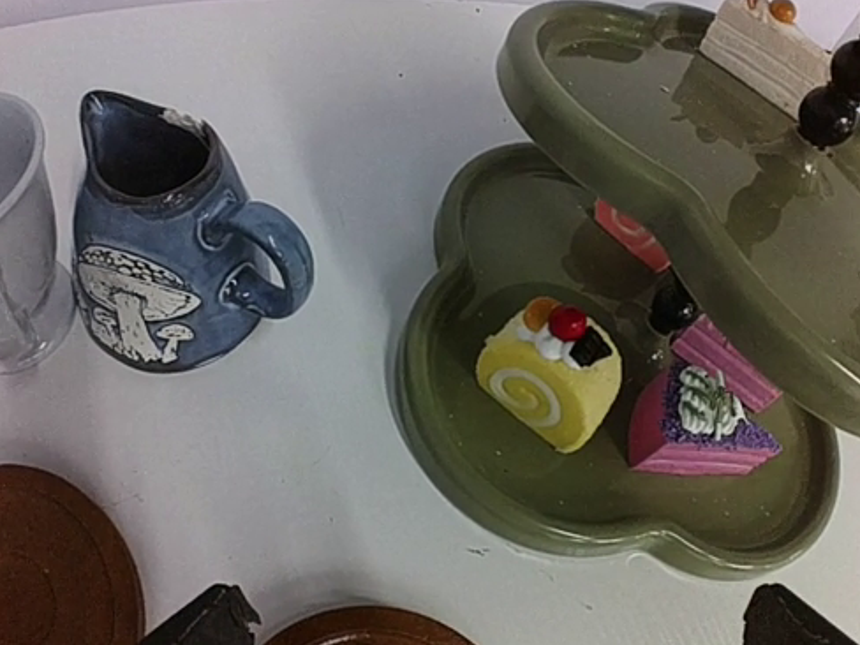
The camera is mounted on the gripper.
Input: From the camera's own point of view, is the blue pot @ (157,240) toward its right or left?
Output: left
Input: Which would be the incorrect pick if the instruction was 'take the one on the right in this view', the yellow roll or the pink wedge?
Output: the yellow roll
Input: If the yellow roll were moved halfway toward the pink wedge, would it then be right of the pink wedge in the camera's view?
Output: no
